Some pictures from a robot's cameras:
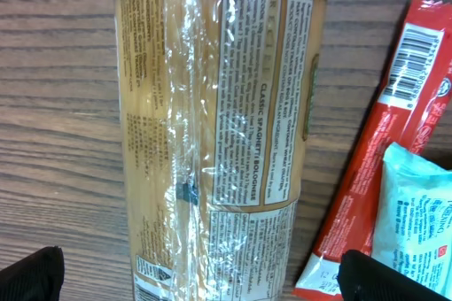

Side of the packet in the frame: right.
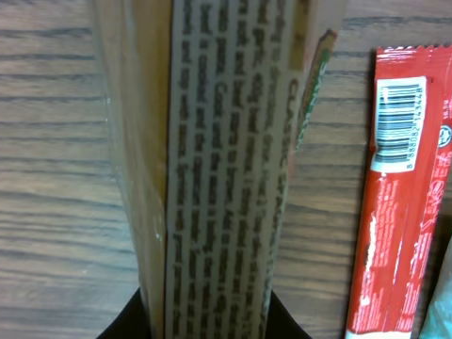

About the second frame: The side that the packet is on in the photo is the right.
